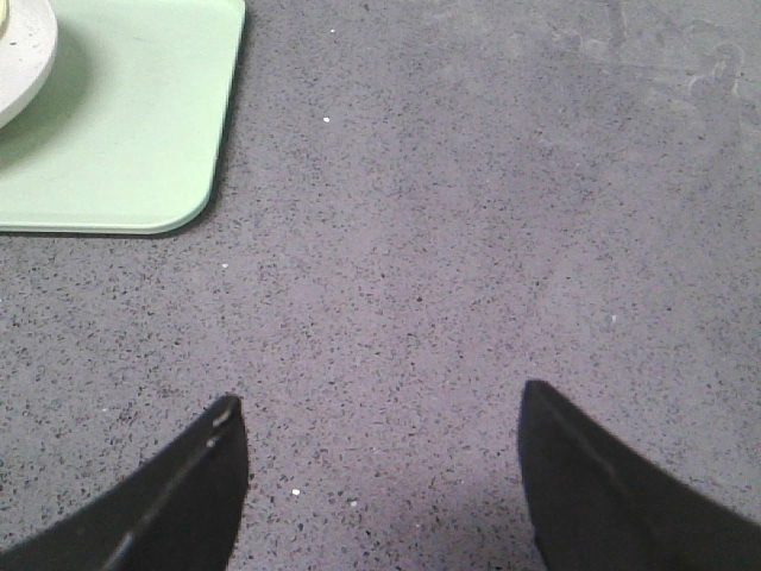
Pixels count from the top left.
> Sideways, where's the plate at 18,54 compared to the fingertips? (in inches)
10.0 inches to the left
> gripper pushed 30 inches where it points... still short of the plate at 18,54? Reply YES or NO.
NO
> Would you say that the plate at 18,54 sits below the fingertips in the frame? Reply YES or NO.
NO
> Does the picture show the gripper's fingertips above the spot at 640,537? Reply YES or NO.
YES
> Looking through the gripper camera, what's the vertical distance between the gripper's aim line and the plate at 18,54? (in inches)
2.7 inches up
